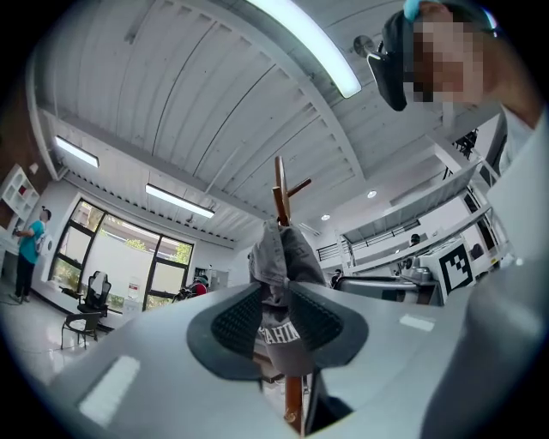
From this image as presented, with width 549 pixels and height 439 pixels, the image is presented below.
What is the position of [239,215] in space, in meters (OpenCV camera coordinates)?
(-0.830, -0.078, 2.944)

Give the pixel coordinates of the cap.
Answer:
[279, 258]

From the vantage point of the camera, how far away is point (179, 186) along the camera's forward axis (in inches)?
80.59

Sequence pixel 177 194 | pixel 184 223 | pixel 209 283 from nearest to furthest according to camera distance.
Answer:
pixel 177 194 < pixel 209 283 < pixel 184 223

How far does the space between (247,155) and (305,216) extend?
5.195ft

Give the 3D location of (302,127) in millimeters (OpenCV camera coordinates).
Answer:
(327, -1119, 1366)

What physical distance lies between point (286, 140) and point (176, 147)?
60.00 inches

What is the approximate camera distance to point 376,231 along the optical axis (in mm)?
1497

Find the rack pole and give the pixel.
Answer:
(279, 184)

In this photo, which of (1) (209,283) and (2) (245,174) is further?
(1) (209,283)

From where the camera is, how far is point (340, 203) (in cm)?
216.5

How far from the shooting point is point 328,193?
2.321 m

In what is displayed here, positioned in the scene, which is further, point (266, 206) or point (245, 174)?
point (266, 206)

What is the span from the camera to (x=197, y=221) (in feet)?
10.344

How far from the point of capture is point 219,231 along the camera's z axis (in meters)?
3.662

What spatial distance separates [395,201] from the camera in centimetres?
203.1

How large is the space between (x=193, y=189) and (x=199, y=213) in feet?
1.330

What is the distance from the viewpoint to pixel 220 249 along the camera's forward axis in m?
3.958

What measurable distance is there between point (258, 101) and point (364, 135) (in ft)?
4.711
